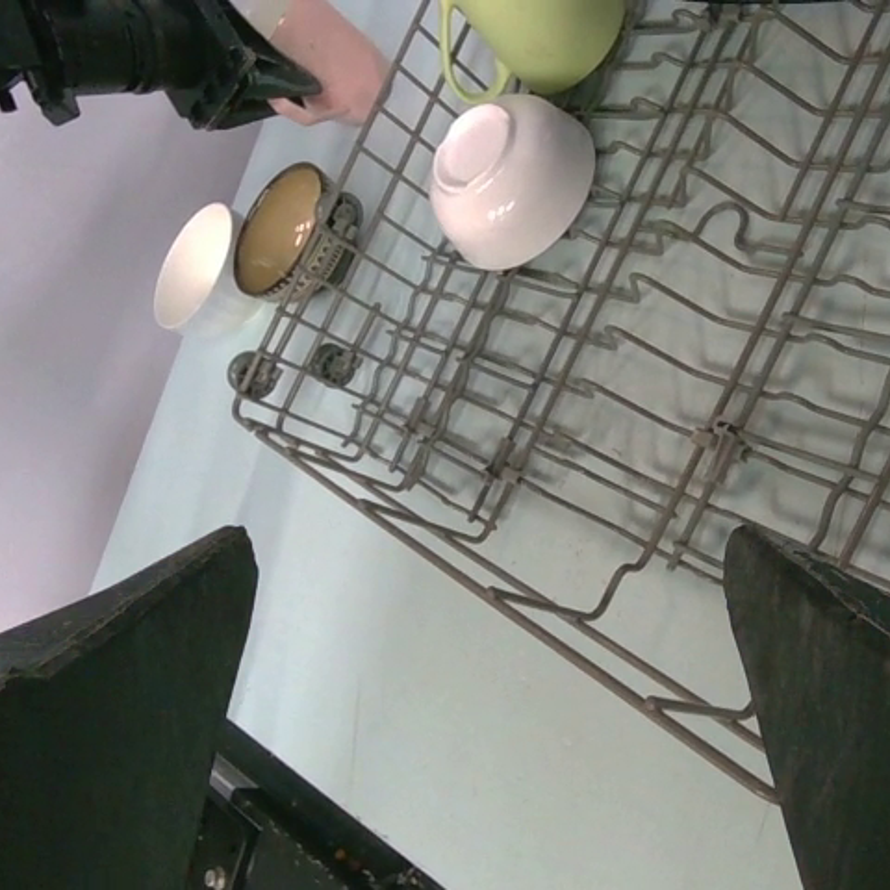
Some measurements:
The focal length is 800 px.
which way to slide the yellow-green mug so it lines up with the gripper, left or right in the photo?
left

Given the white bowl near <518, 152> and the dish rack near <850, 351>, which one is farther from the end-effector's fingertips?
the white bowl

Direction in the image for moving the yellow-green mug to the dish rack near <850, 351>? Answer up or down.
down

